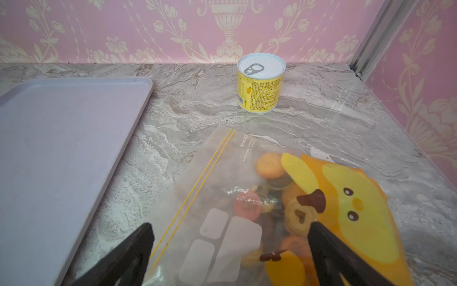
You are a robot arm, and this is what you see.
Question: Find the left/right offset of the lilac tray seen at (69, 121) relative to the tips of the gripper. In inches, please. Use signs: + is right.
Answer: -10

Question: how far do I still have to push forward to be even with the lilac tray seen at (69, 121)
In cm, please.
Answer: 18

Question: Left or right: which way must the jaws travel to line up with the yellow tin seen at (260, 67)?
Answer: right

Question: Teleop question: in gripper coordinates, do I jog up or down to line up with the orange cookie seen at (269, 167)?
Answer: down

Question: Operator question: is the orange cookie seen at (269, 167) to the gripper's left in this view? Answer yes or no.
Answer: no

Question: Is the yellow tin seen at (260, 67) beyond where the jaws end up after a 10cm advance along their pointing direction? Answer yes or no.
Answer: yes

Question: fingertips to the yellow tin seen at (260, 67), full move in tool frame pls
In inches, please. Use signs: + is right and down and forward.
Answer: [2, -3, 8]

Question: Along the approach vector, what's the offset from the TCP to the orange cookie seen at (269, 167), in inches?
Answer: 4

